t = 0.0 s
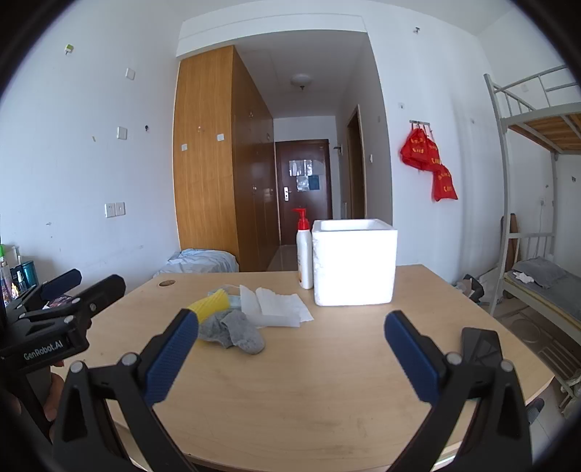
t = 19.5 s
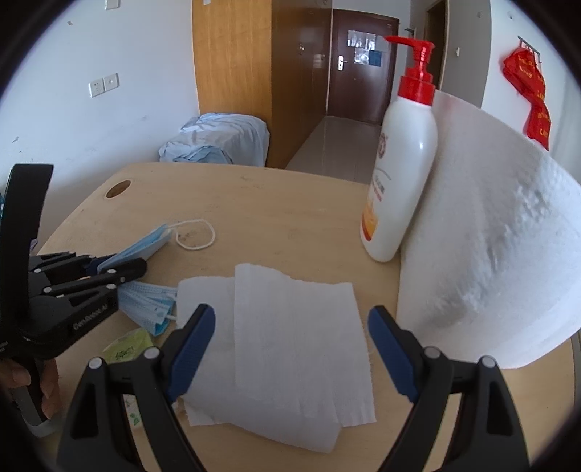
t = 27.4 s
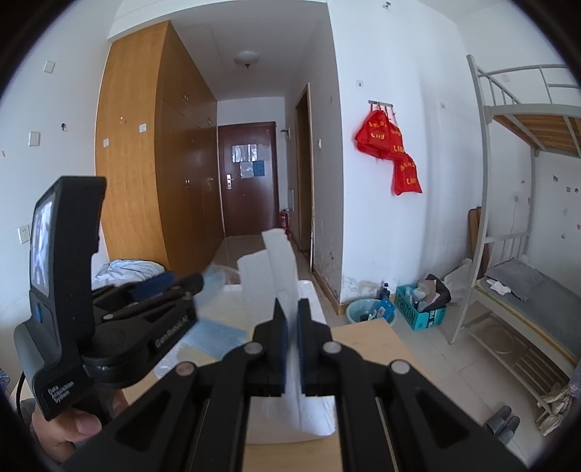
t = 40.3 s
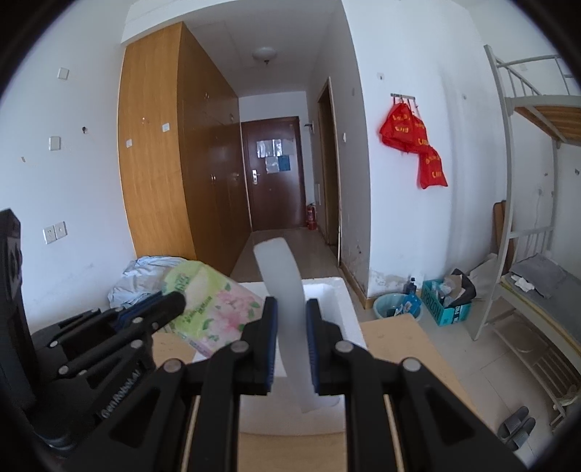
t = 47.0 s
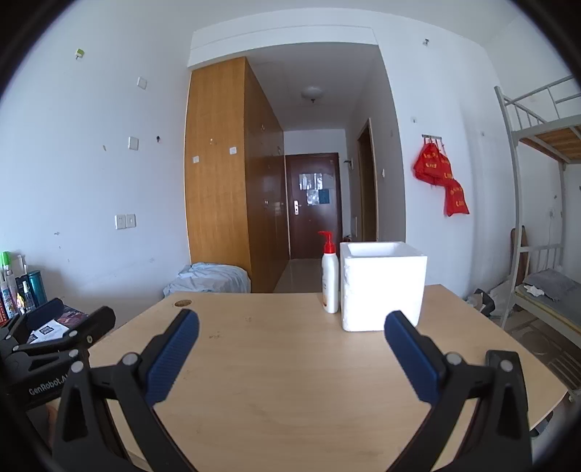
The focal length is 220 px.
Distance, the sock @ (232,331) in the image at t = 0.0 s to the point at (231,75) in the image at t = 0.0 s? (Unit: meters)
2.1 m
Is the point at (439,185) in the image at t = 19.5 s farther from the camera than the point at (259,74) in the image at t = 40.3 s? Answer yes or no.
no
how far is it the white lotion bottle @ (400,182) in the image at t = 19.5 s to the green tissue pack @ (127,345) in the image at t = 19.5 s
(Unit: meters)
0.2 m
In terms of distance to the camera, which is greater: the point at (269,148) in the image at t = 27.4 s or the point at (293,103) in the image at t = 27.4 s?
the point at (269,148) in the image at t = 27.4 s
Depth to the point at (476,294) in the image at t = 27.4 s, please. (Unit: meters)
1.0 m
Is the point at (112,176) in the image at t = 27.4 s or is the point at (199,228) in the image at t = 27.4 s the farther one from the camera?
the point at (199,228) in the image at t = 27.4 s
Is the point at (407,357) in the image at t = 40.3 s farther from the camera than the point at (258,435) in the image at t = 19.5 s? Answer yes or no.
yes
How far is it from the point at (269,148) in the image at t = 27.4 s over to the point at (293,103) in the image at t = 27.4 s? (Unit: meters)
1.1 m
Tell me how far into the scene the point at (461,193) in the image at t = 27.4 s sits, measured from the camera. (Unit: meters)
1.5 m
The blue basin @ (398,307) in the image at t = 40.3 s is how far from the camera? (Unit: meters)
1.4 m
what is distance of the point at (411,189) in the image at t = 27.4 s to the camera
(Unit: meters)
1.3 m
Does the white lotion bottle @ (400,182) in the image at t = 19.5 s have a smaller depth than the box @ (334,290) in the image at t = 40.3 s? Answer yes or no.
yes
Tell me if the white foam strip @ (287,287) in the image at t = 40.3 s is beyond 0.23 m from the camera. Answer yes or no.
no
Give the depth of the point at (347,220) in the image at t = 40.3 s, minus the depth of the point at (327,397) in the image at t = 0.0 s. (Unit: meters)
1.7 m
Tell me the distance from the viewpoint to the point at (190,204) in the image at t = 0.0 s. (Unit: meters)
1.8 m
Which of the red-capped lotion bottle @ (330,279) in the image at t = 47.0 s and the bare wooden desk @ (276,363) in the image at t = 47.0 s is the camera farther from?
the red-capped lotion bottle
